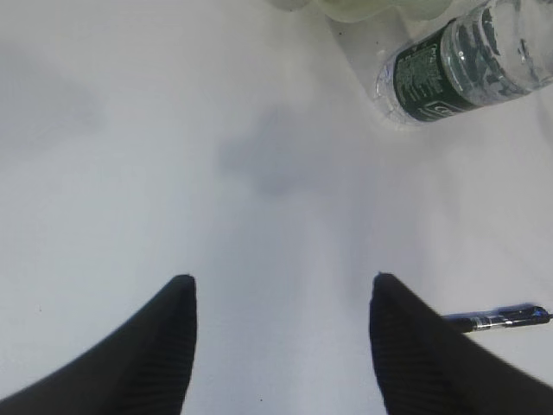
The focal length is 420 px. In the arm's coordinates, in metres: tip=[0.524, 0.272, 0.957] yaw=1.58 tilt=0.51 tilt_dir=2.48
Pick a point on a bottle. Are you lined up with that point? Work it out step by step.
Bottle: at (490, 56)
Spot straight below the gripper: (194, 244)
Offset right in the image ≈ 0.148 m
Offset up in the image ≈ 0.113 m
Image right, in the arm's axes = (cos(yaw), sin(yaw)) = (cos(1.58), sin(1.58)) = (-0.009, 1.000)
Image up, in the arm's axes = (-sin(yaw), cos(yaw)) = (-1.000, -0.009)
Move = offset right · image right + offset up · image up = 0.148 · (-0.009, 1.000) + 0.113 · (-1.000, -0.009) = (-0.114, 0.147) m
Target = tip + move = (0.524, 0.272) + (-0.114, 0.147) = (0.410, 0.419) m
Distance to move = √((-0.114)² + 0.147²) = 0.186 m
Lined up (within 0.02 m)? 0.186 ≥ 0.02, so no
